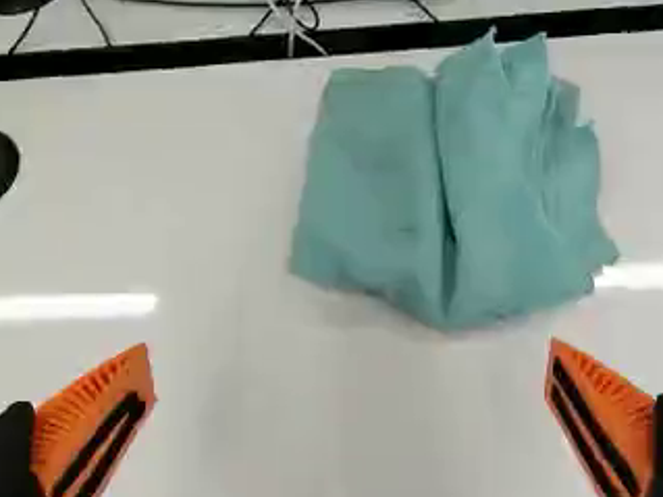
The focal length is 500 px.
Is the green towel at pixel (456, 179) less than 0.48 meters wide?
=> yes
Considering only horizontal position, should the green towel at pixel (456, 179) be moved right or left to be centred in the frame?
=> left
